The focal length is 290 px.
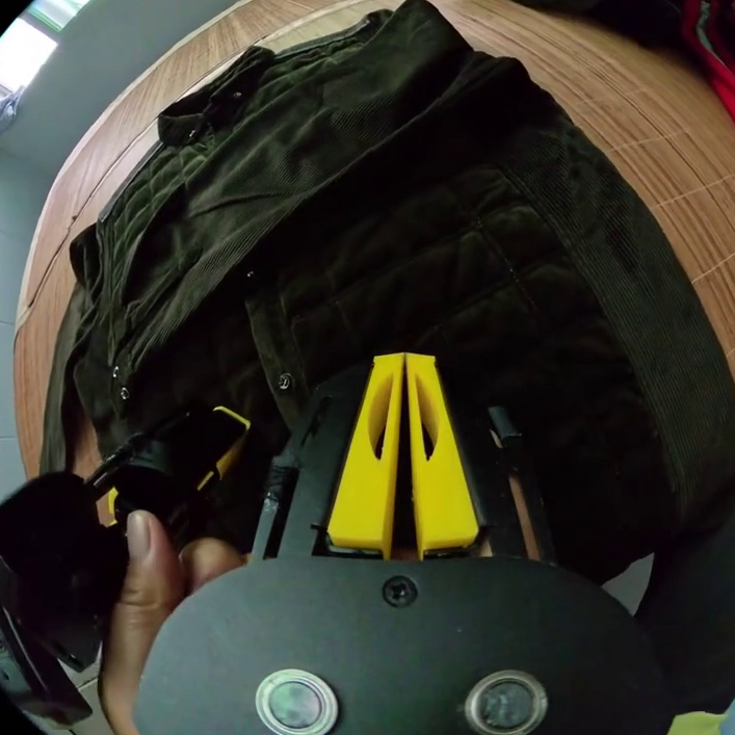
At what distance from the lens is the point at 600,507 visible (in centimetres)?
14.0

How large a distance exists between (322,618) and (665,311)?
0.254 meters

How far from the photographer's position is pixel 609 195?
0.485ft

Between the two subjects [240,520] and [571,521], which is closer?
[571,521]

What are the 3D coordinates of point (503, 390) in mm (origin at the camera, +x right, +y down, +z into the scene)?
(84, 14, 164)

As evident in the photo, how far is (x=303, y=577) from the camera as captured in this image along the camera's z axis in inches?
1.85

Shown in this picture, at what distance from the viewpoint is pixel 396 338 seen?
185mm

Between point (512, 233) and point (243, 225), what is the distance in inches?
8.53

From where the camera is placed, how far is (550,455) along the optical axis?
0.154m

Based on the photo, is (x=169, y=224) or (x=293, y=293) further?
(x=169, y=224)

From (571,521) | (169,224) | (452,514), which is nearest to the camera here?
(452,514)

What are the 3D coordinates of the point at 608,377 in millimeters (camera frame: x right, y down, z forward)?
(156, 6, 146)

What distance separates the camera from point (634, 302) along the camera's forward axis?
141 millimetres

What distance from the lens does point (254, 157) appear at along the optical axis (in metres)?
0.236

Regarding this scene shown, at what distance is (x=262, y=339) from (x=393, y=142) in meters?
0.178

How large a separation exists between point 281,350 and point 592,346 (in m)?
0.212

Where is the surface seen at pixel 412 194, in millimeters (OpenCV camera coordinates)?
(30, -128, 192)

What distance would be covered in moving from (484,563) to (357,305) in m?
0.171

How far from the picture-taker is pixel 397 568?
0.155ft

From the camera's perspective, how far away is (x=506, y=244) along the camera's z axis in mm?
171

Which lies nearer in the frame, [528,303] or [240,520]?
[528,303]

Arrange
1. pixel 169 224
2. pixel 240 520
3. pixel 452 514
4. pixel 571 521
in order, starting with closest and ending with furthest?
pixel 452 514, pixel 571 521, pixel 240 520, pixel 169 224

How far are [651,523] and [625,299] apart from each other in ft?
0.550
